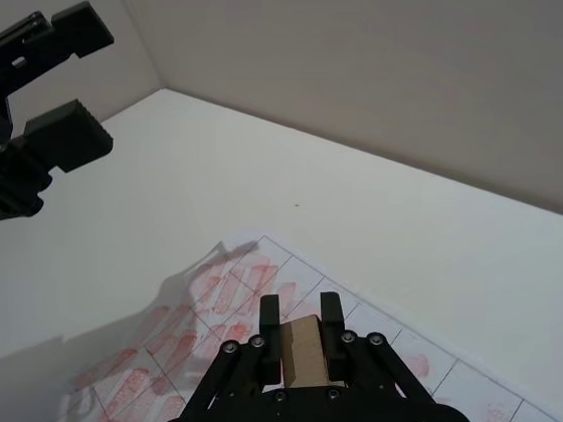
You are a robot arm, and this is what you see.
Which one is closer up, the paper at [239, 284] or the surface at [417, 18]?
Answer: The surface at [417, 18]
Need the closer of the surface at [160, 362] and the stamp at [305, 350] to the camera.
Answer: The stamp at [305, 350]
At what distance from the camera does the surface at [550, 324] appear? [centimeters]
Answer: 19.4 centimeters
